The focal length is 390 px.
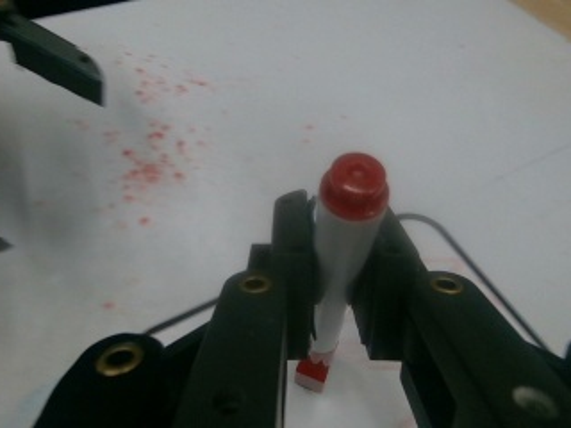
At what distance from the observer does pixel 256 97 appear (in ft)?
0.828

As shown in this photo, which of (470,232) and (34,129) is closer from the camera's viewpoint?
(470,232)

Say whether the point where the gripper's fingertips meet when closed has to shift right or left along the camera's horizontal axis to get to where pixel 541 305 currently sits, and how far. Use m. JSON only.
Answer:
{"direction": "right", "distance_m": 0.106}

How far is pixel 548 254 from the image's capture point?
18.9cm

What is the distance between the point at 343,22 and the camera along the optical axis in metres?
0.304

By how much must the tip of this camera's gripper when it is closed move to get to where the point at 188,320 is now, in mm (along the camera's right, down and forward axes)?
(-53, 39, 55)

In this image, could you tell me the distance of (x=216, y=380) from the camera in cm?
5.2

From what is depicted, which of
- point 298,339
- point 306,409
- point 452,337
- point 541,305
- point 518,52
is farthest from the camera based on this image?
point 518,52

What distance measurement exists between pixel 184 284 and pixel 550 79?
0.921 ft

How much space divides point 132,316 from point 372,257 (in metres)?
0.127

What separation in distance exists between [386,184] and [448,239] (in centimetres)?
13.6

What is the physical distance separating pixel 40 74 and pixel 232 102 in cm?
10.9

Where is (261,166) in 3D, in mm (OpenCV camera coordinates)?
(-13, -27, 219)

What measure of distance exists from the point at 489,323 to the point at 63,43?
0.180 metres

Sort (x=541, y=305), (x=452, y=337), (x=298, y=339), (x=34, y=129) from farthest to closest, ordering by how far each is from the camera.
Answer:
(x=34, y=129) → (x=541, y=305) → (x=298, y=339) → (x=452, y=337)

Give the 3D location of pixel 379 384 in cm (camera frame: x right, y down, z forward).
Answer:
(3.7, 6.7, 15.2)

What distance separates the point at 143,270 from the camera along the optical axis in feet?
0.601

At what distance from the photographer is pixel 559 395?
0.158ft

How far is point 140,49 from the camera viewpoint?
0.922 feet

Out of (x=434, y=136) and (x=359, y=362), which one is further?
(x=434, y=136)

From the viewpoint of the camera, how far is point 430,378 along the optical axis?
0.064 m

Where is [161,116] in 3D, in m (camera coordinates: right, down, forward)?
(-0.077, -0.060, 0.242)

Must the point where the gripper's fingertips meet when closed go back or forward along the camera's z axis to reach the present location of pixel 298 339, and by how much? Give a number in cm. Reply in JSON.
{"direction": "back", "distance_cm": 3.3}

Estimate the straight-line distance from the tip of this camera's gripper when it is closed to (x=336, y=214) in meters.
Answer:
0.041

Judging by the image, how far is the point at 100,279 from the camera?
0.593 ft

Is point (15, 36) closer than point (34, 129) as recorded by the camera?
Yes

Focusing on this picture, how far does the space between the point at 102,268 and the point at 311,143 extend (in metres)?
0.130
